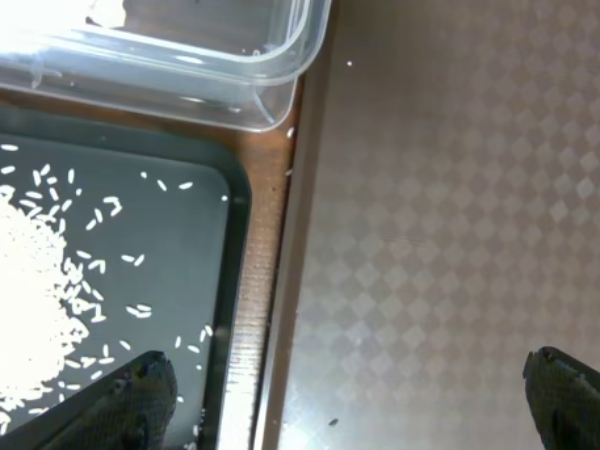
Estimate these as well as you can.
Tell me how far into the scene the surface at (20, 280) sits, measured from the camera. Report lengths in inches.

8.8in

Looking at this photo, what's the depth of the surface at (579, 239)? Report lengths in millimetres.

268mm

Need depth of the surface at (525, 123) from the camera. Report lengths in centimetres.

25.6cm

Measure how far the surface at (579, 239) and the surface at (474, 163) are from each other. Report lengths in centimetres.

9.5cm

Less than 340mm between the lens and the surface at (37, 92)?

yes

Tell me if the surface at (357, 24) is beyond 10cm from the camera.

yes

